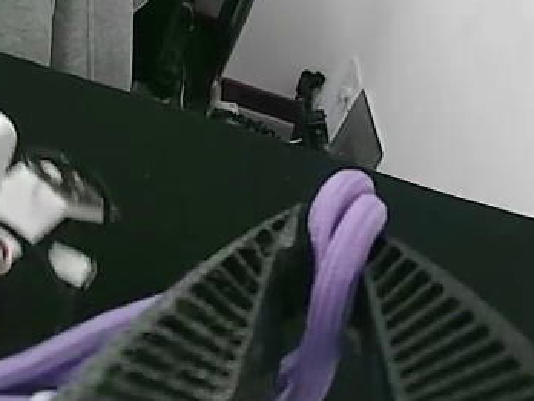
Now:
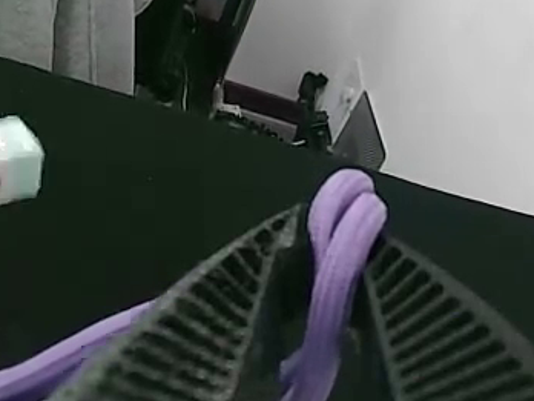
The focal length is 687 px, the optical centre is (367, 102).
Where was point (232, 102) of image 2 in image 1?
[229, 99]
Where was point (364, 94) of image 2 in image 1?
[362, 93]
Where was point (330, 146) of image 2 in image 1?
[327, 145]
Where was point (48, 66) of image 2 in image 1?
[46, 62]
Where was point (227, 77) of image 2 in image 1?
[225, 75]
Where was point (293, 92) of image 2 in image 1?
[291, 91]
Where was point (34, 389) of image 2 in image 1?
[31, 381]
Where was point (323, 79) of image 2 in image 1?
[320, 77]
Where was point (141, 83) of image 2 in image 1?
[139, 80]
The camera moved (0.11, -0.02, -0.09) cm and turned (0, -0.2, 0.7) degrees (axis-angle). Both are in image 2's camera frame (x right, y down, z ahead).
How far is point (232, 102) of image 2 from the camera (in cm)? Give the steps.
Match in image 1: (229, 99)
Lens distortion: small
Corrected for the turn = (229, 99) rotated by (0, 0.2, -0.7) degrees = (231, 101)
Parallax in x = 231 - 232 = -1 px, too small to triangulate
Estimated depth ~ 223.0 cm
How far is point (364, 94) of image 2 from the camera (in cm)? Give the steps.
Match in image 1: (362, 93)
Lens distortion: small
Corrected for the turn = (362, 93) rotated by (0, 0.2, -0.7) degrees = (364, 93)
Parallax in y = 93 - 94 = -1 px, too small to triangulate
Estimated depth ~ 182.8 cm
